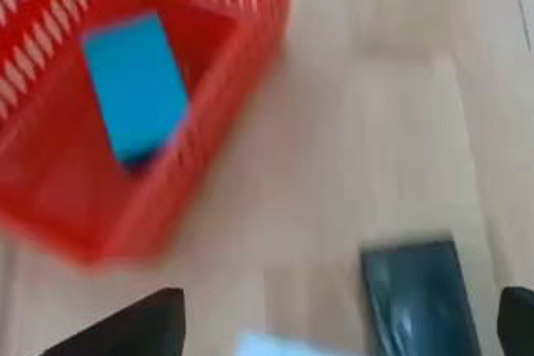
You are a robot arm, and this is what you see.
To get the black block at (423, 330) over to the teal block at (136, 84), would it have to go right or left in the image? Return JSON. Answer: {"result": "left"}
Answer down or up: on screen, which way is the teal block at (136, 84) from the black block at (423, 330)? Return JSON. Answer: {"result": "up"}
